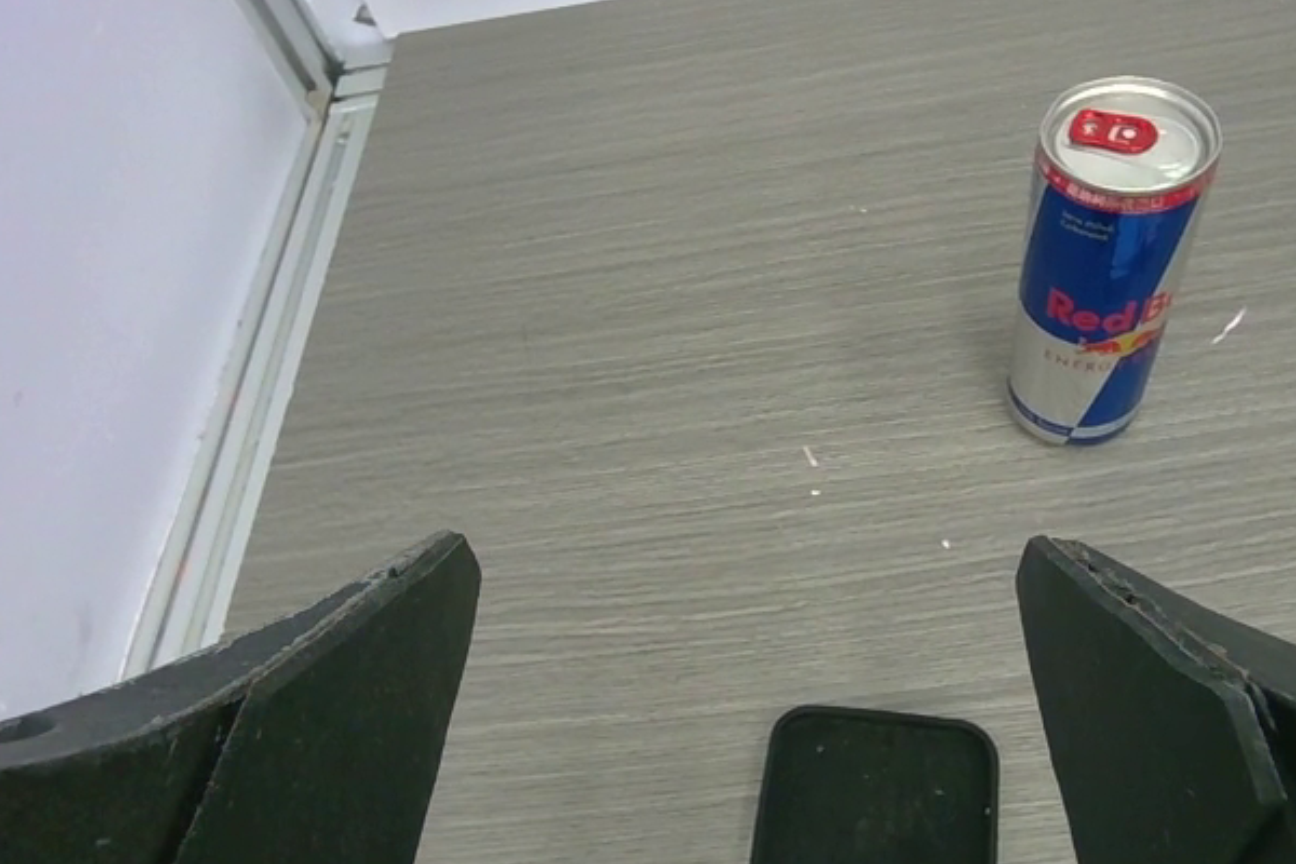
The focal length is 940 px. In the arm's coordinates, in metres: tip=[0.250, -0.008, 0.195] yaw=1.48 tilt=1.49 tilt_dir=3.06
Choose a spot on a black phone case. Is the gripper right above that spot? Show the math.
Black phone case: at (808, 718)
Going straight down, the gripper lands at: (842, 825)
Gap right in the picture ≈ -0.010 m
Gap up in the picture ≈ 0.035 m
Picture right, in the arm's axes = (cos(yaw), sin(yaw)) = (cos(1.48), sin(1.48)) = (0.091, 0.996)
Picture up, in the arm's axes = (-sin(yaw), cos(yaw)) = (-0.996, 0.091)
Move = gap right · picture right + gap up · picture up = -0.010 · (0.091, 0.996) + 0.035 · (-0.996, 0.091) = (-0.036, -0.007) m
New position = tip + move = (0.250, -0.008) + (-0.036, -0.007) = (0.214, -0.015) m
Distance to move = √((-0.036)² + (-0.007)²) = 0.037 m
Lined up (within 0.02 m)? 0.037 ≥ 0.02, so no
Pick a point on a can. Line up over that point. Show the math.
Can: at (1126, 152)
Going straight down, the gripper lands at: (842, 825)
Gap right in the picture ≈ 0.099 m
Gap up in the picture ≈ 0.155 m
Picture right, in the arm's axes = (cos(yaw), sin(yaw)) = (cos(1.48), sin(1.48)) = (0.091, 0.996)
Picture up, in the arm's axes = (-sin(yaw), cos(yaw)) = (-0.996, 0.091)
Move = gap right · picture right + gap up · picture up = 0.099 · (0.091, 0.996) + 0.155 · (-0.996, 0.091) = (-0.145, 0.113) m
New position = tip + move = (0.250, -0.008) + (-0.145, 0.113) = (0.105, 0.105) m
Distance to move = √((-0.145)² + 0.113²) = 0.184 m
Already lined up (within 0.02 m)? 0.184 ≥ 0.02, so no
